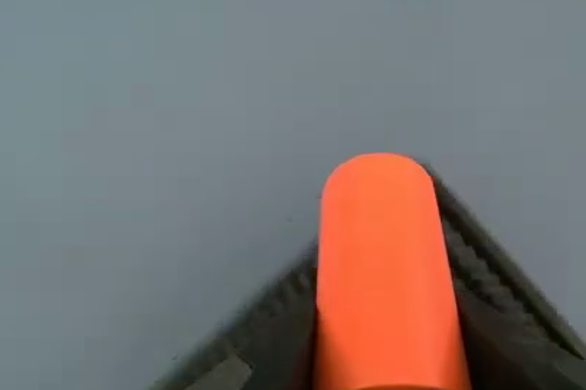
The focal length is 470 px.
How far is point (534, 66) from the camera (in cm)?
23.2
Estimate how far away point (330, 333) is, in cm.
8.8
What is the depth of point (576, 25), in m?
0.24
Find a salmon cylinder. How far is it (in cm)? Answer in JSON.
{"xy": [380, 314], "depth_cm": 8.6}
